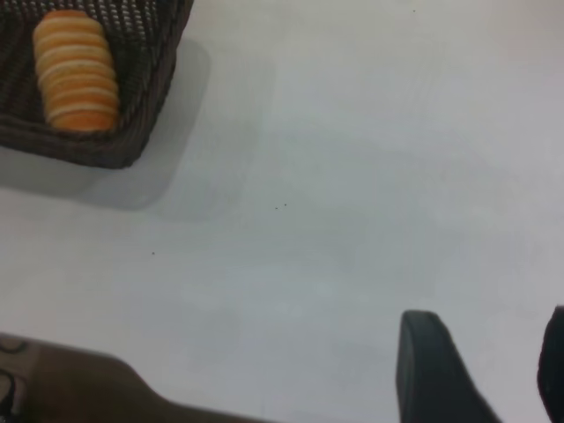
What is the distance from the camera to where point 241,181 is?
476 millimetres

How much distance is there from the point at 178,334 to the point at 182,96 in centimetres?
23.0

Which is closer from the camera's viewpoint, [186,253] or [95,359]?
[95,359]

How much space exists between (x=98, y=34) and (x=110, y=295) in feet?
0.770

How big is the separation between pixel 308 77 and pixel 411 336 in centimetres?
45.0

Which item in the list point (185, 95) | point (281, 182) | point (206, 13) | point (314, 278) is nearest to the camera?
point (314, 278)

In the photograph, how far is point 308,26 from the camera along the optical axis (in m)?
0.561

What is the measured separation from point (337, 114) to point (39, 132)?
263 millimetres

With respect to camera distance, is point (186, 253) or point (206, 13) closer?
point (186, 253)

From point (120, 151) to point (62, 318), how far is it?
0.450 feet

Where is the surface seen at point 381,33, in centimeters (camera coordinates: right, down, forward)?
(10.8, -19.0, 56.1)

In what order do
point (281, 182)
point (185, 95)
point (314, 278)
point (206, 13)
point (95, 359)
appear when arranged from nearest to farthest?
point (95, 359), point (314, 278), point (281, 182), point (185, 95), point (206, 13)

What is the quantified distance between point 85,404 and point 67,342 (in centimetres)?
4.8

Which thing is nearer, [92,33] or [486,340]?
[486,340]

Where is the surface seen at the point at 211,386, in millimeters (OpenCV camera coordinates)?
(-48, 126, 397)

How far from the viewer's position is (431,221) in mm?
465

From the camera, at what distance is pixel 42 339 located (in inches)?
16.10

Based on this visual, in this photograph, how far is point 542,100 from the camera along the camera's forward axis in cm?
52.7

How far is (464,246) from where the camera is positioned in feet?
1.493

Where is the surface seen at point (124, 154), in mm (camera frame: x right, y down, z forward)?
(-120, -48, 424)

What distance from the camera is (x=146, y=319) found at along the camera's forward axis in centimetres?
41.8

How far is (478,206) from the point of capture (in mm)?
472

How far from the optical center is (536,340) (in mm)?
422
